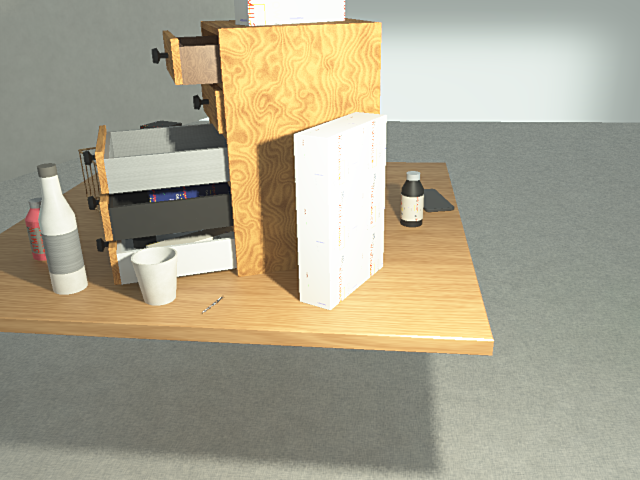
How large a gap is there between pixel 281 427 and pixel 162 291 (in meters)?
0.839

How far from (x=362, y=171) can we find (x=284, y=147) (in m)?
0.153

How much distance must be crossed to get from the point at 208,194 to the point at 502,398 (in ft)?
3.741

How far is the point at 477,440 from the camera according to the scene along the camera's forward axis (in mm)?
1663

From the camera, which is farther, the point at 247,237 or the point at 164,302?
the point at 247,237

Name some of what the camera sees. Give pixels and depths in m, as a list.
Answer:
- box (339, 206): 0.976 m
- phone (435, 202): 1.483 m

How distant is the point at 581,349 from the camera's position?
2062 mm

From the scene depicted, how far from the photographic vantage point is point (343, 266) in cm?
102.9

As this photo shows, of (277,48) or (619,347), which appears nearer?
(277,48)

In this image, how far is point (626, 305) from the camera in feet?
7.655

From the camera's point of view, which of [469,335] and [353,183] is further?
[353,183]

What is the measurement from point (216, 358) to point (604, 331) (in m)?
1.373

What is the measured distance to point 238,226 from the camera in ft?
3.625

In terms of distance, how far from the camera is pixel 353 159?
98.6 cm

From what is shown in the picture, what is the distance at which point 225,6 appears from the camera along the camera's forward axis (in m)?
5.825

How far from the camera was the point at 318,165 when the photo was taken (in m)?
0.930

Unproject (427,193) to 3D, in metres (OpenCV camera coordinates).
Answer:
(0.275, -0.119, 1.548)

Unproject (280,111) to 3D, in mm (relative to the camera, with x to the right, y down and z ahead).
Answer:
(-68, -222, 1049)
